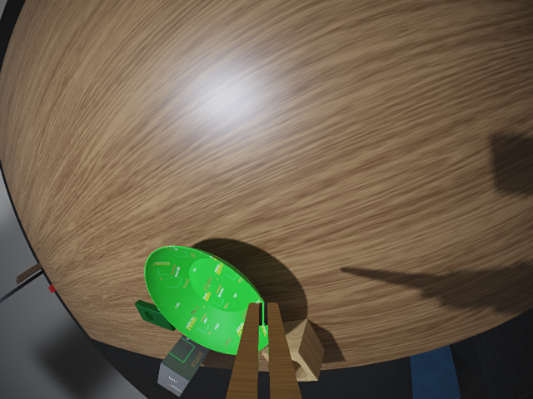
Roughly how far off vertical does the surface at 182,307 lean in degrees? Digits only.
44
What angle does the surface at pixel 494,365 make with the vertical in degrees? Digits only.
0
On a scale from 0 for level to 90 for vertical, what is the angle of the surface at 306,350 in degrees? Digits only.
90
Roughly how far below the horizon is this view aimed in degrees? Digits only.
63
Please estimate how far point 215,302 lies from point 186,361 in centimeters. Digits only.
10
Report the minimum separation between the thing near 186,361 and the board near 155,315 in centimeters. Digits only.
2
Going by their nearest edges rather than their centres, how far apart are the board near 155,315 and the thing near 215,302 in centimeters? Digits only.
7
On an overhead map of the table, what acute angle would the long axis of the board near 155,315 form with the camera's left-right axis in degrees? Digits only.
8
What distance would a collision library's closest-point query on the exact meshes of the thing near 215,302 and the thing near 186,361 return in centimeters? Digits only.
2
